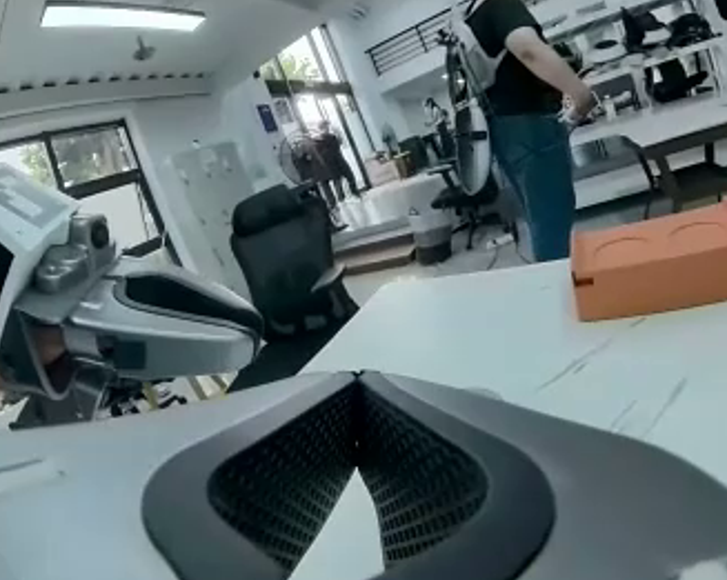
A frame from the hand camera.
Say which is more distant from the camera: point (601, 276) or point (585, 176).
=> point (585, 176)
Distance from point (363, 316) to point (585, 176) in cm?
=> 295.6 centimetres
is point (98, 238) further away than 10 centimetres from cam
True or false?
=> true
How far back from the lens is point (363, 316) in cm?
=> 71.7 centimetres
